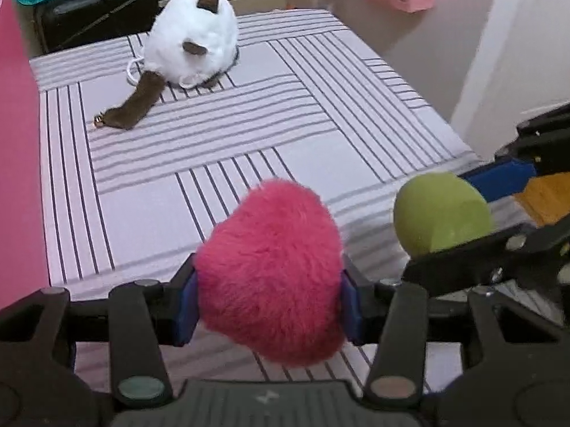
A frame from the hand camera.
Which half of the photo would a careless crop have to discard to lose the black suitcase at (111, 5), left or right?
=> left
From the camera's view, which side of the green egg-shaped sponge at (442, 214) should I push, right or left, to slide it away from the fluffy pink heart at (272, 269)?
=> left
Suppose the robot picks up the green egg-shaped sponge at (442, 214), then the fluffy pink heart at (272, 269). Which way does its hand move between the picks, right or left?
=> left
